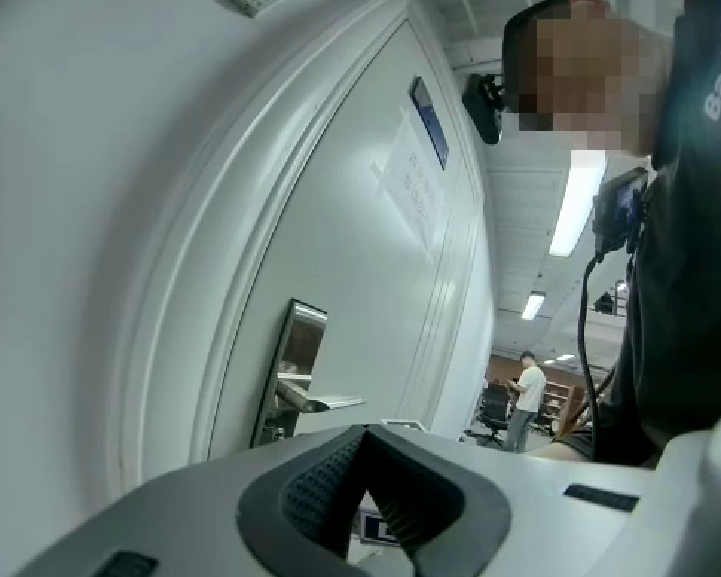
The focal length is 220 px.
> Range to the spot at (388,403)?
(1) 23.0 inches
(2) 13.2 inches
1
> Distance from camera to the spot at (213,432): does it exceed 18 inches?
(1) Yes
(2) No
2
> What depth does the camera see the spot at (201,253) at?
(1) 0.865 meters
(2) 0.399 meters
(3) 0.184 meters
3
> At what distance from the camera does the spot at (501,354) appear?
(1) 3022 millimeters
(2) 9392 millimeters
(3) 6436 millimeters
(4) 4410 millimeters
4
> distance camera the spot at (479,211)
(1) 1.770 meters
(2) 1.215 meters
2
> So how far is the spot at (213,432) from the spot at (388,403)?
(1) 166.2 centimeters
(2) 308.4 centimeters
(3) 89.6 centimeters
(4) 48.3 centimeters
4
